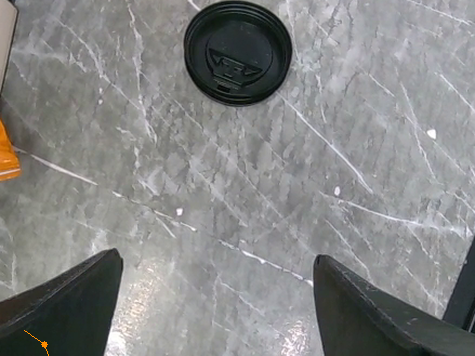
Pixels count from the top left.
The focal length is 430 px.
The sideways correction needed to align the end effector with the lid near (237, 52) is 0.007 meters to the right.
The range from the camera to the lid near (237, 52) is 0.370 meters.
